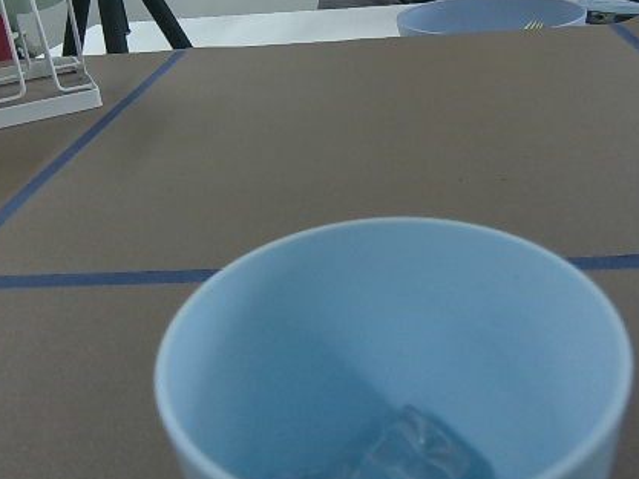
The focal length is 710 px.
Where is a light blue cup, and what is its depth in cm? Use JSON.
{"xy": [350, 322], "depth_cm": 15.6}
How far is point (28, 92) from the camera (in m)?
0.56
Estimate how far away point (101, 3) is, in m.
0.80
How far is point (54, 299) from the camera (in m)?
0.29
